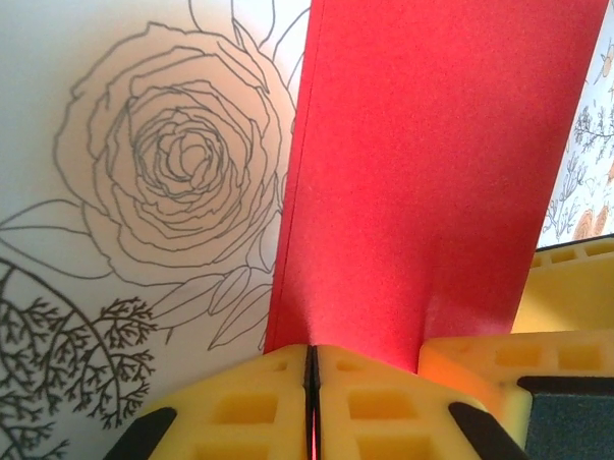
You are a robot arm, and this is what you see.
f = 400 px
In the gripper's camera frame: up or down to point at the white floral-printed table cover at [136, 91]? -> Up.
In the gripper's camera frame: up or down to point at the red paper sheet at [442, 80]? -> Up.
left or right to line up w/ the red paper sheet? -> Right.
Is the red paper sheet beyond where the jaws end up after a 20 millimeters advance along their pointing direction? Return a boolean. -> True
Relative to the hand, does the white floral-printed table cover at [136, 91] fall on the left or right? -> Left.
